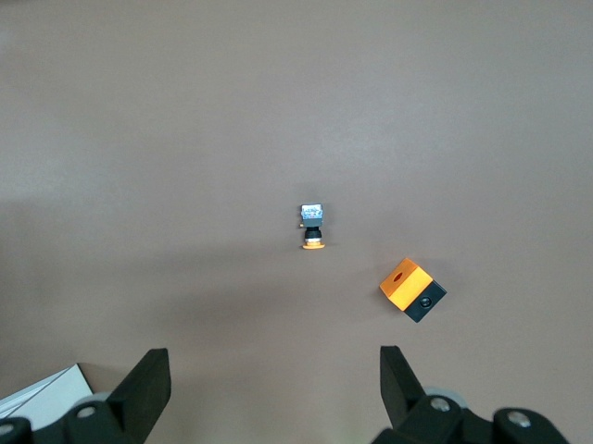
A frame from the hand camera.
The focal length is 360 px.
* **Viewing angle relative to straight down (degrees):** 7
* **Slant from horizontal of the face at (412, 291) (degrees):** 4
